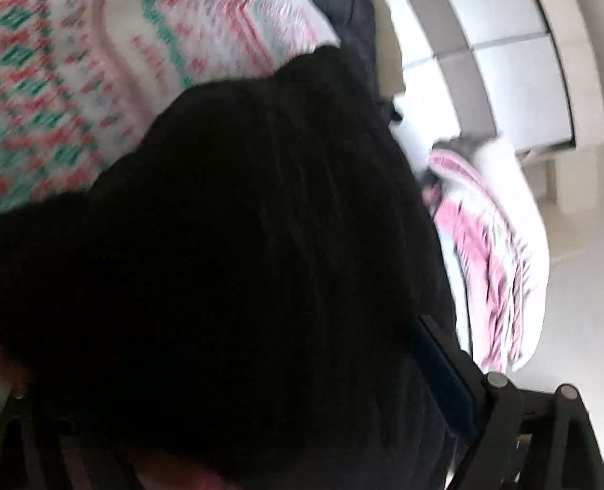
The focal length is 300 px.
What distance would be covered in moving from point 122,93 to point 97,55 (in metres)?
0.025

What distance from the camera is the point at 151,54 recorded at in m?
0.123

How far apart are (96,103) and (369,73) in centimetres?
83.8

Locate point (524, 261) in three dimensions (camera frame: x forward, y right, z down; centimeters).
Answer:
(77.4, 72.8, 5.7)

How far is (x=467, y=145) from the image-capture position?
832 mm

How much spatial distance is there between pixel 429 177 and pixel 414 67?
1.480 metres

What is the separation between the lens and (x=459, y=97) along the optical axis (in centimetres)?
180.7

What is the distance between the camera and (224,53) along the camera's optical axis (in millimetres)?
186

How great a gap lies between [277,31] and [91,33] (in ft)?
0.865

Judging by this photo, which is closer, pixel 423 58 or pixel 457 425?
pixel 457 425

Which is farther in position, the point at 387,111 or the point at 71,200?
the point at 387,111

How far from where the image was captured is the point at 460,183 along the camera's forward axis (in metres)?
0.768

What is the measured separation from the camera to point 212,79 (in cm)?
16.9

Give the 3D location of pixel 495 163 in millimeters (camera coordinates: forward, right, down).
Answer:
(716, 569, -236)

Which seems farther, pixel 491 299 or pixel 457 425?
pixel 491 299

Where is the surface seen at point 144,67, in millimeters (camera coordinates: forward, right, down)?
(119, -81, -93)

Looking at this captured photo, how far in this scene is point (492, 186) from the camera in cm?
73.7

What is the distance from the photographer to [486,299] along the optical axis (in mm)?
854

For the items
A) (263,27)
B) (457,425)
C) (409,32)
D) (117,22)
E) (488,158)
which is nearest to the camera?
(457,425)

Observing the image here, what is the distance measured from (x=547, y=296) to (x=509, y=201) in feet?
1.459

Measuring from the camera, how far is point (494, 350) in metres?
0.929

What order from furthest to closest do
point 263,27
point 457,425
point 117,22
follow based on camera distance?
point 263,27, point 117,22, point 457,425

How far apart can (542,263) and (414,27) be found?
6.067 feet
